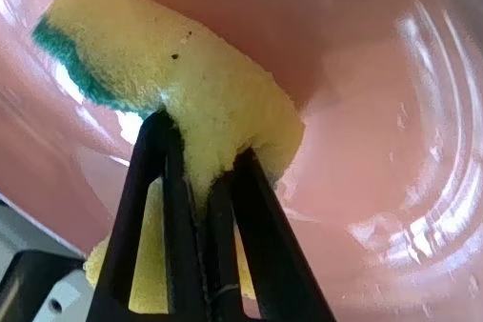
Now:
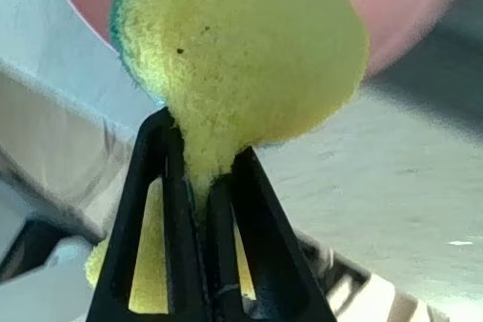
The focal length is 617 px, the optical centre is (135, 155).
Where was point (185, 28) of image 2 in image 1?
moved
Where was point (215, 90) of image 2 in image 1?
moved
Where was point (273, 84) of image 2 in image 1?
moved
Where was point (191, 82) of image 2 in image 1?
moved
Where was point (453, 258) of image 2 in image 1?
out of view
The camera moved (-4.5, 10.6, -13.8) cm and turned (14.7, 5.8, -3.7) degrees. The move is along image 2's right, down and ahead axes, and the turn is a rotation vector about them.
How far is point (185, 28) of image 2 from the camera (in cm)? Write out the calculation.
Same point in image 1: it moved, so can't triangulate
Estimated depth ≈ 11.8 cm
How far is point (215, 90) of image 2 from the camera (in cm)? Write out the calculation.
Same point in image 1: it moved, so can't triangulate
Estimated depth ≈ 11.7 cm
